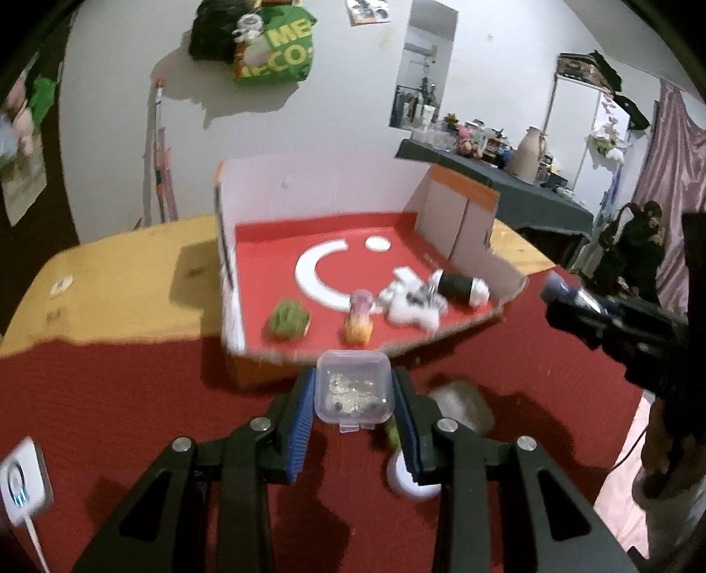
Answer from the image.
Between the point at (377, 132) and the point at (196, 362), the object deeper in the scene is the point at (377, 132).
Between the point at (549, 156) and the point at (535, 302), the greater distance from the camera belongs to the point at (549, 156).
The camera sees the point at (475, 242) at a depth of 0.301m.
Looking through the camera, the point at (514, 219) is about 0.944m away.
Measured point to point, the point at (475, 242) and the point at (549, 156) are 1.445m apart.
